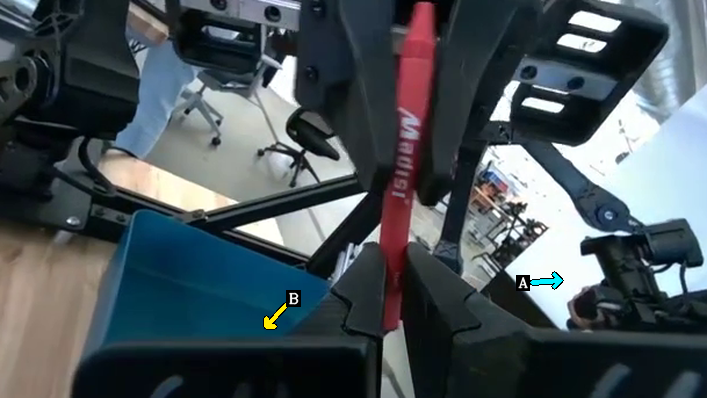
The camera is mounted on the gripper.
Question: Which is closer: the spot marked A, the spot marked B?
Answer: The spot marked B

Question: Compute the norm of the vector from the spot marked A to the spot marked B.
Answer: 301.1 cm

